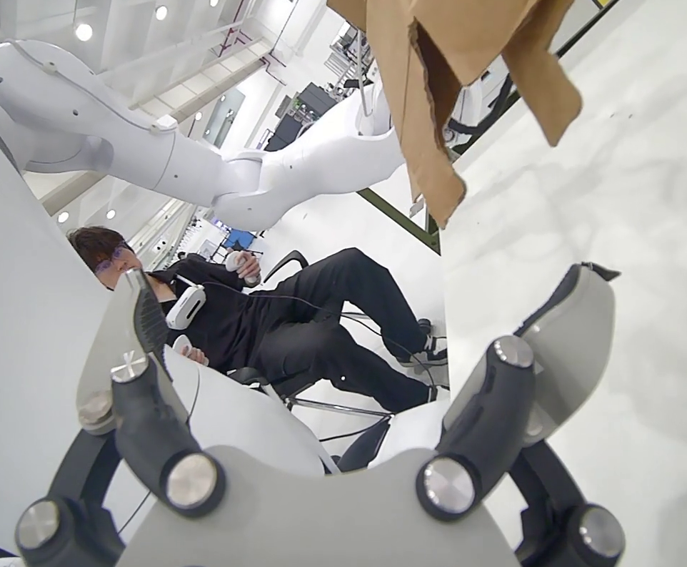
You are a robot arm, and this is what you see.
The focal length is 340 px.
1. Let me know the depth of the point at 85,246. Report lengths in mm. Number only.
915
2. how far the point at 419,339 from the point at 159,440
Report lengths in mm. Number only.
1117
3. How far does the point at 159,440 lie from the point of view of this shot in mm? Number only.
68
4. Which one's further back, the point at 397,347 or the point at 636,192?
point at 397,347
